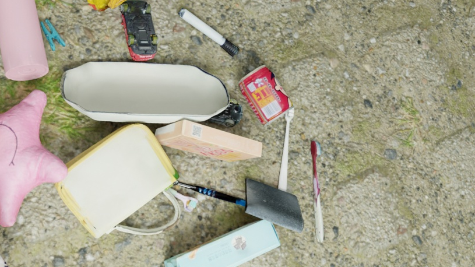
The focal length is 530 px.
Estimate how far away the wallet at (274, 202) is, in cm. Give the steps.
Edge pixels: (245, 179), (301, 232)
Physical size across the line of sight: about 12.6 cm
Size in the image = sqrt((301 - 245)^2 + (232 - 179)^2) = 77 px
Depth = focal length * physical size / size in the image = 530 * 12.6 / 77 = 86.7 cm
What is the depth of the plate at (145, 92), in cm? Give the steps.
Edge pixels: (61, 90), (229, 97)
Physical size across the line of sight: about 26.9 cm
Size in the image = sqrt((229 - 61)^2 + (97 - 90)^2) = 168 px
Depth = focal length * physical size / size in the image = 530 * 26.9 / 168 = 84.9 cm
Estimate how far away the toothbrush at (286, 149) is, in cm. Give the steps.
Edge pixels: (290, 108), (281, 190)
Physical size across the line of sight: about 15.0 cm
Size in the image = sqrt((290 - 281)^2 + (190 - 108)^2) = 82 px
Depth = focal length * physical size / size in the image = 530 * 15.0 / 82 = 97.0 cm
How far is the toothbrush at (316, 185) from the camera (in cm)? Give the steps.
Edge pixels: (315, 141), (319, 242)
Physical size across the line of sight: about 18.5 cm
Size in the image = sqrt((319 - 315)^2 + (242 - 141)^2) = 101 px
Depth = focal length * physical size / size in the image = 530 * 18.5 / 101 = 97.1 cm
